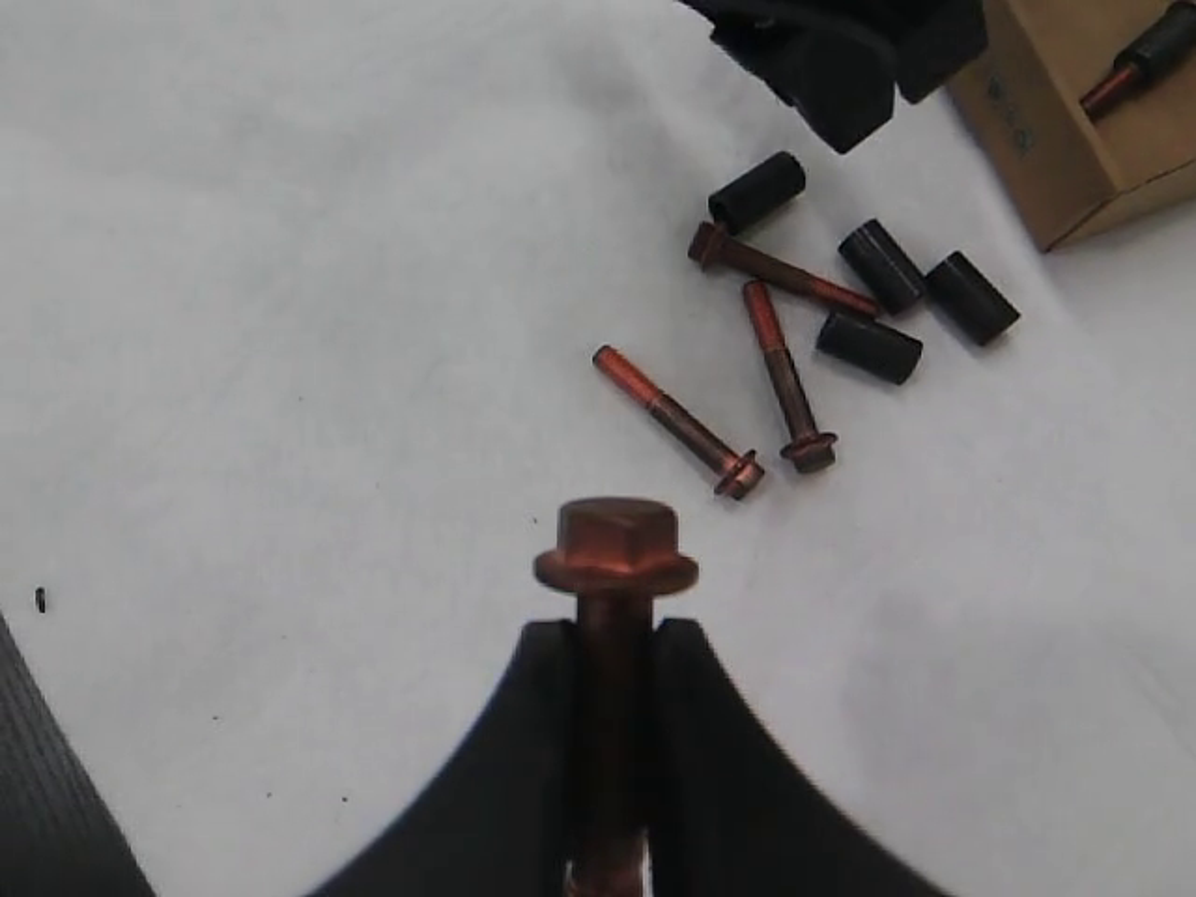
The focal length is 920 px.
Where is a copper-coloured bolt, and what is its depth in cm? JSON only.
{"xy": [811, 449], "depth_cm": 32.4}
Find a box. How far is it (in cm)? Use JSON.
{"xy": [1077, 176], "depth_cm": 32.6}
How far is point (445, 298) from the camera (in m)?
0.348
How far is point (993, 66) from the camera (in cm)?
34.5
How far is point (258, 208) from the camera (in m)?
0.354
